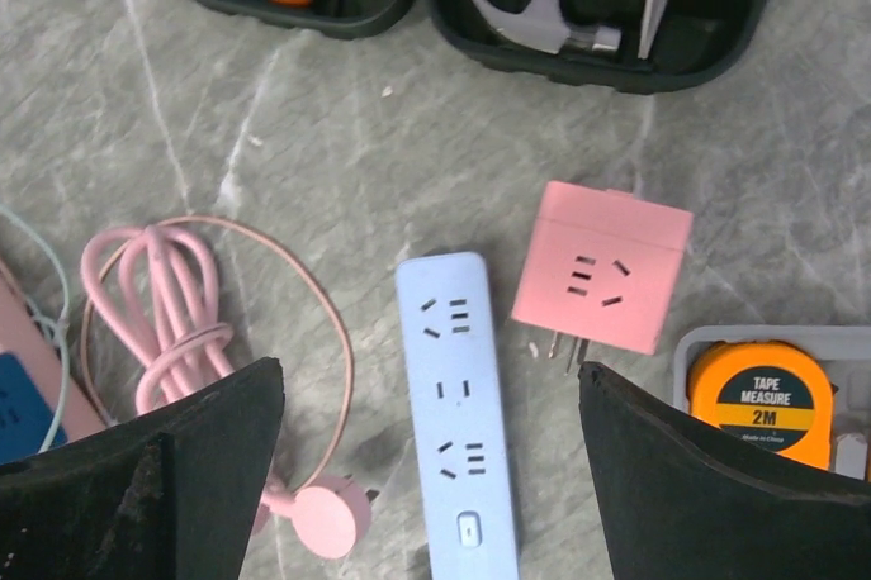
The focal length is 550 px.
Input: To find the tape measure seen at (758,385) in a copy of this photo flipped top-to-bottom, should you look on the right or left?
Output: Right
Input: Would you agree or disagree with calling it a mistake to say the tape measure is left of the gripper from the camera's view?
Output: Agree
Input: If the photo is rotated 90 degrees clockwise, which ends up farther left: the tape measure or the blue power strip seen at (441,281)?
Output: The tape measure
Input: If the image were flipped left-to-right, on which side of the blue power strip seen at (441,281) would the shorter pink power strip seen at (609,237) be, left or right?
Output: Left
Input: If the image were mirrored left-to-right, which side would the blue power strip seen at (441,281) be on relative to the shorter pink power strip seen at (609,237), left or right?
Output: Right
